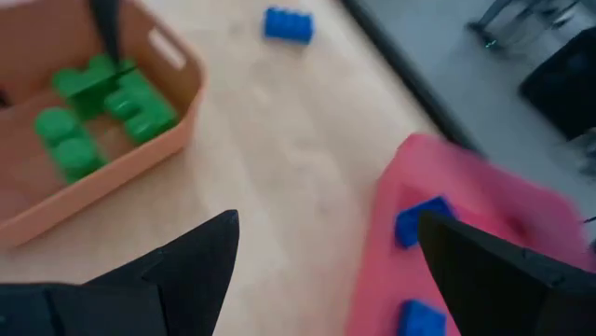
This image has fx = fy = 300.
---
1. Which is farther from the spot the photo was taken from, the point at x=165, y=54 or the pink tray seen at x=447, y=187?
The pink tray seen at x=447, y=187.
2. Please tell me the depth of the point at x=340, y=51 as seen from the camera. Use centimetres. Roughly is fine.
About 41 centimetres.
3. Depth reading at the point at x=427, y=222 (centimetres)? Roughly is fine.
About 10 centimetres.
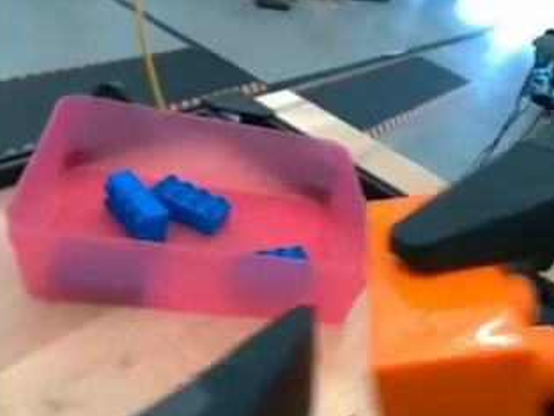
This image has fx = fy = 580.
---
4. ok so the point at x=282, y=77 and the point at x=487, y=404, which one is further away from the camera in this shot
The point at x=282, y=77.
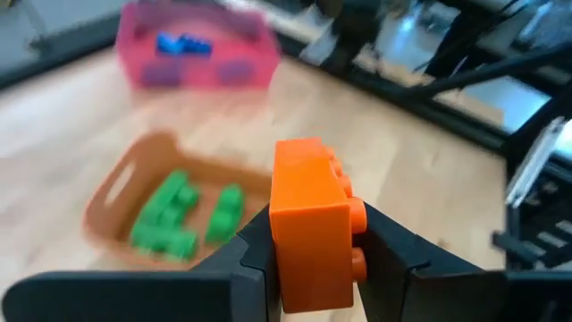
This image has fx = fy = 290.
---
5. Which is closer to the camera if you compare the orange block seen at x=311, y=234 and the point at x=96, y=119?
The orange block seen at x=311, y=234.
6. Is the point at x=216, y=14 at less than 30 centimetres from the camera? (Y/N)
N.
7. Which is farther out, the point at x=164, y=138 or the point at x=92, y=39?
The point at x=92, y=39.
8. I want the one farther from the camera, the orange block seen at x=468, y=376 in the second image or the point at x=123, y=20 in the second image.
The point at x=123, y=20 in the second image.
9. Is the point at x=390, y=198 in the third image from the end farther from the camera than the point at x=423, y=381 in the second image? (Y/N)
Y.
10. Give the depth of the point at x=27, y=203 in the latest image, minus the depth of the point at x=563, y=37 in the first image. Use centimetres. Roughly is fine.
-171 centimetres.
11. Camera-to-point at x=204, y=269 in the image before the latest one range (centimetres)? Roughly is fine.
About 40 centimetres.
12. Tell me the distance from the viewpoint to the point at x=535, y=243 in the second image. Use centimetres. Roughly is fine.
About 8 centimetres.
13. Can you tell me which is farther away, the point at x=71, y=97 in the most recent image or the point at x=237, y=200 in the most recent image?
The point at x=71, y=97 in the most recent image.
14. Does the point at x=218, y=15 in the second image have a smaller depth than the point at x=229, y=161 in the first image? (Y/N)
N.
